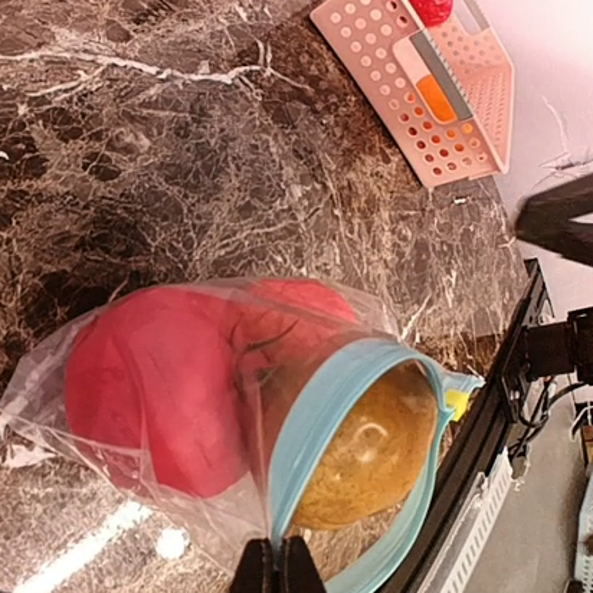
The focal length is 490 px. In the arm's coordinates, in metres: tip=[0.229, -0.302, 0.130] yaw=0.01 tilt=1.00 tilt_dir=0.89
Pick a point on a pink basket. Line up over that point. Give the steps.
Pink basket: at (374, 30)
Going straight down, the gripper lands at: (68, 496)
Error right in the image ~ 0.178 m
Error up in the image ~ 0.322 m
Image right, in the arm's axes = (cos(yaw), sin(yaw)) = (cos(0.01), sin(0.01)) = (1.000, 0.010)
Image up, in the arm's axes = (-sin(yaw), cos(yaw)) = (-0.010, 1.000)
Move = error right * image right + error up * image up = 0.178 * (1.000, 0.010) + 0.322 * (-0.010, 1.000) = (0.175, 0.324) m
New position = tip + move = (0.229, -0.302) + (0.175, 0.324) = (0.404, 0.022) m
Length of the move = sqrt(0.175**2 + 0.324**2) = 0.368 m
Lined up before moving (within 0.02 m)? 0.368 >= 0.02, so no
